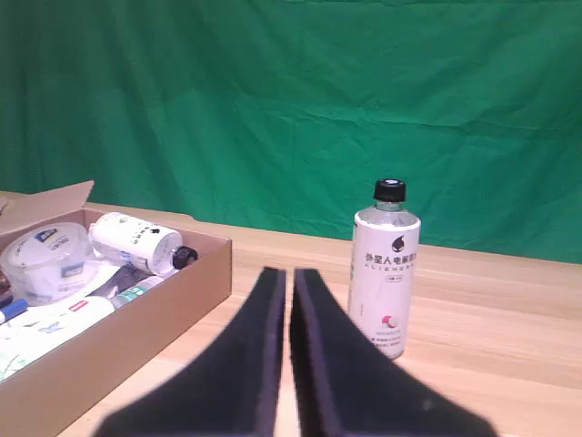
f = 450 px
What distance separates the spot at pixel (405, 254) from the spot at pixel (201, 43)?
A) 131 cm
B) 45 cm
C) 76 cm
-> C) 76 cm
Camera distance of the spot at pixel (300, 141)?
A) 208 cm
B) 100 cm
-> B) 100 cm
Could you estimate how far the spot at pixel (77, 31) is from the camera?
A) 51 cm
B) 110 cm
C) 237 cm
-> B) 110 cm
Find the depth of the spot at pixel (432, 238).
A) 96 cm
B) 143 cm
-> A) 96 cm
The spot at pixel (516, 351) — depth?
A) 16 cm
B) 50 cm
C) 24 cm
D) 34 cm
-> B) 50 cm
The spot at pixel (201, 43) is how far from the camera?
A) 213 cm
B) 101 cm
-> B) 101 cm
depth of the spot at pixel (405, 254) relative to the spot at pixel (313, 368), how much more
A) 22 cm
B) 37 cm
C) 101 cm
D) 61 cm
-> B) 37 cm
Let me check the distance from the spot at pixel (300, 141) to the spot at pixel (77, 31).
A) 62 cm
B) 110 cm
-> A) 62 cm
